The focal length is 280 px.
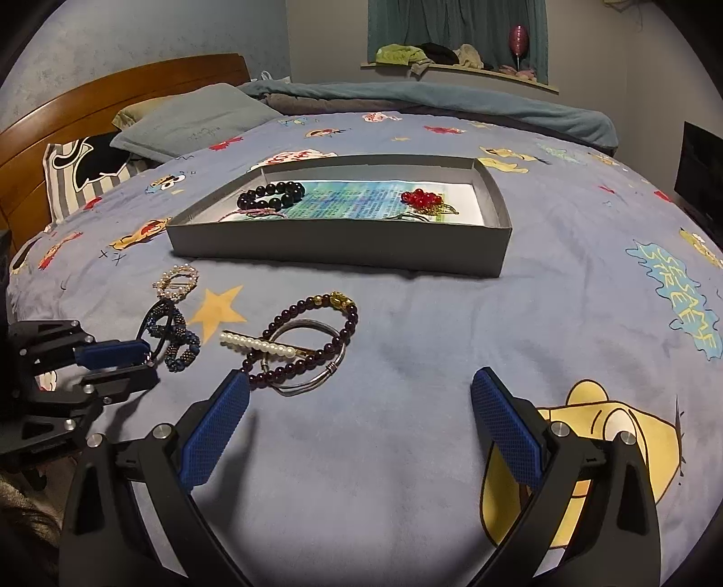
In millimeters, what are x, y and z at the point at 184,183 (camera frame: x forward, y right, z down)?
(445, -350, -226)

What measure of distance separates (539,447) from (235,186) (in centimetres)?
38.0

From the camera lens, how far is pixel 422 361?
12.6 centimetres

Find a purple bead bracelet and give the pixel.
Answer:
(316, 334)

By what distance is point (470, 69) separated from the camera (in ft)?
4.91

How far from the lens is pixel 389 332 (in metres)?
0.14

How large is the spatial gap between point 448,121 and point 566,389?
993 millimetres

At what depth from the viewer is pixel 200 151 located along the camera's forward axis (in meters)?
0.61

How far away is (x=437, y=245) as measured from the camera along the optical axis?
15.9 cm

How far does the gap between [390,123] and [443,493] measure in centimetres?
90.7

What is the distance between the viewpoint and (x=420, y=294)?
6.24 inches

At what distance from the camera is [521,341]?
123 mm

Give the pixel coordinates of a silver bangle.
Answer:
(312,384)

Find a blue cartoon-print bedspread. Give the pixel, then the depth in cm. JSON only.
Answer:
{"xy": [452, 316], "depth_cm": 14.2}

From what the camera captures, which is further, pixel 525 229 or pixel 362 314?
pixel 525 229

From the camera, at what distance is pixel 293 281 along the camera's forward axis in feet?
0.60

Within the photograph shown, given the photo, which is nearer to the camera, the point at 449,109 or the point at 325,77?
the point at 449,109

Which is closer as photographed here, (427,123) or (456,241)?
(456,241)

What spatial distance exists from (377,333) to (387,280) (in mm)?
41

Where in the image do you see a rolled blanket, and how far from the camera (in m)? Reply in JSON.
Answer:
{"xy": [429, 104], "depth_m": 0.925}

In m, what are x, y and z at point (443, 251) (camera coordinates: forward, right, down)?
(0.161, 0.051, -0.027)

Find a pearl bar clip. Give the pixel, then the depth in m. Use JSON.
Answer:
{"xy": [257, 344], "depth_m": 0.148}

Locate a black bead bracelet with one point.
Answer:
[271,194]
